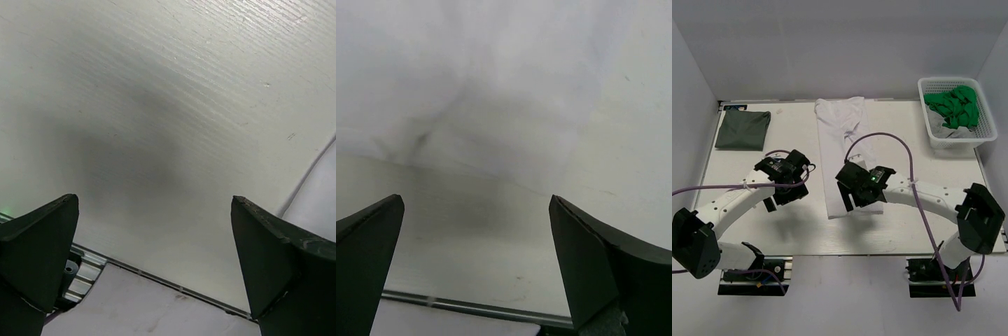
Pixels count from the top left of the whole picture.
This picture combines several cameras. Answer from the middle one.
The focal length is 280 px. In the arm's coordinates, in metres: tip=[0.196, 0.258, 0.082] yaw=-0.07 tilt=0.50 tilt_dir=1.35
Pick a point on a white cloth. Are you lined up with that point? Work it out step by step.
White cloth: pixel (437, 83)
Going straight down, the gripper lands at: (472, 157)
Error right in the picture ≈ -0.023 m
Error up in the picture ≈ 0.057 m
Picture right, in the arm's axes = (cos(yaw), sin(yaw)) = (cos(-0.07), sin(-0.07)) = (0.998, -0.070)
Picture up, in the arm's axes = (-sin(yaw), cos(yaw)) = (0.070, 0.998)
Move = error right × picture right + error up × picture up = -0.023 × (0.998, -0.070) + 0.057 × (0.070, 0.998) = (-0.019, 0.058) m
Goal = tip + move = (0.196, 0.258) + (-0.019, 0.058) = (0.177, 0.316) m
Distance to move = √((-0.019)² + 0.058²) = 0.061 m
Lined up (within 0.02 m)? 0.061 ≥ 0.02, so no
